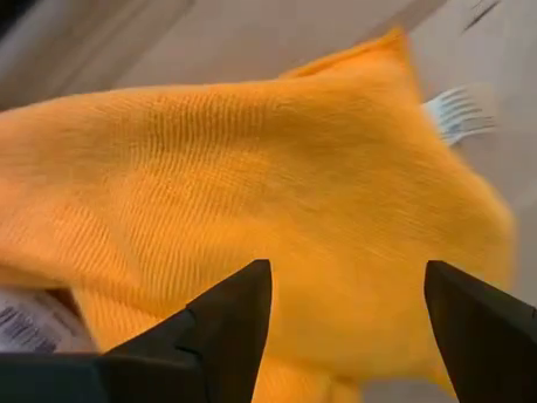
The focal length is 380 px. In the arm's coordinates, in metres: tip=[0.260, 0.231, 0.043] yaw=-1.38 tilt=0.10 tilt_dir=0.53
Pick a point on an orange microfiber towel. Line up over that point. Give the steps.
Orange microfiber towel: pixel (293, 200)
Spot straight below the gripper: (347, 232)
Offset right in the picture ≈ -0.022 m
Offset up in the picture ≈ 0.013 m
Picture right, in the arm's axes = (cos(yaw), sin(yaw)) = (cos(-1.38), sin(-1.38)) = (0.190, -0.982)
Picture up, in the arm's axes = (-sin(yaw), cos(yaw)) = (0.982, 0.190)
Move = offset right × picture right + offset up × picture up = -0.022 × (0.190, -0.982) + 0.013 × (0.982, 0.190) = (0.009, 0.024) m
New position = tip + move = (0.260, 0.231) + (0.009, 0.024) = (0.269, 0.255) m
Length of the move = √(0.009² + 0.024²) = 0.026 m
Lined up to begin with (within 0.02 m)? 0.026 ≥ 0.02, so no
